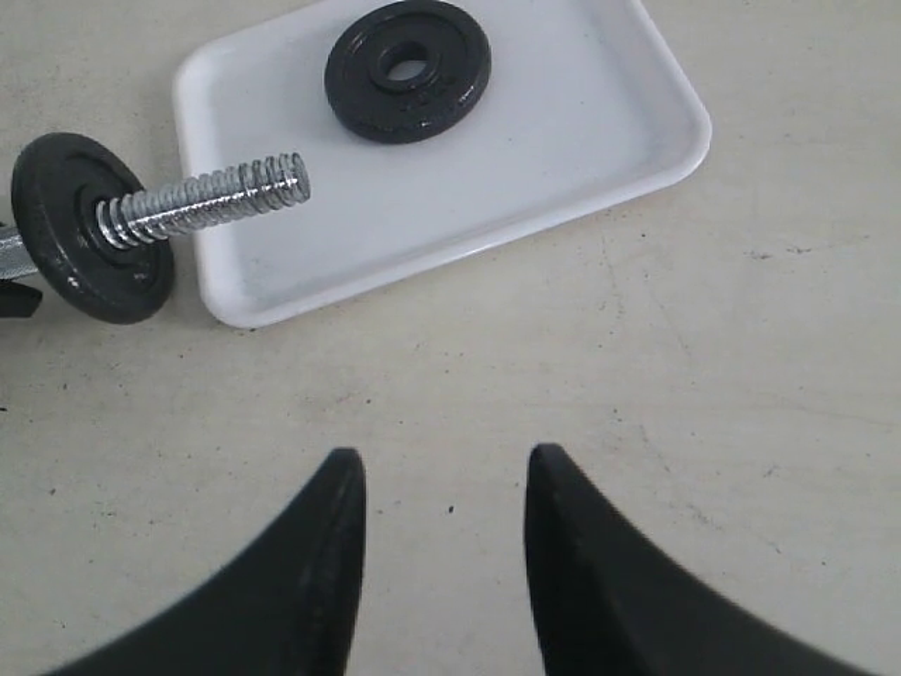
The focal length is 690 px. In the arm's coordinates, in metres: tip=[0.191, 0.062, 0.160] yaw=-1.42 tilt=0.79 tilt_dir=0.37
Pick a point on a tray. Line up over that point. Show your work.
Tray: pixel (589, 120)
Spot straight below the gripper: (529, 559)
Gap right in the picture ≈ 0.038 m
Gap up in the picture ≈ 0.212 m
Picture right, in the arm's axes = (cos(yaw), sin(yaw)) = (cos(-1.42), sin(-1.42)) = (0.150, -0.989)
Picture up, in the arm's axes = (-sin(yaw), cos(yaw)) = (0.989, 0.150)
Move = gap right * picture right + gap up * picture up = 0.038 * (0.150, -0.989) + 0.212 * (0.989, 0.150) = (0.215, -0.006) m
New position = tip + move = (0.191, 0.062) + (0.215, -0.006) = (0.406, 0.056) m
Distance to move = sqrt(0.215^2 + (-0.006)^2) = 0.215 m
Lined up already (within 0.02 m)? 0.215 >= 0.02, so no
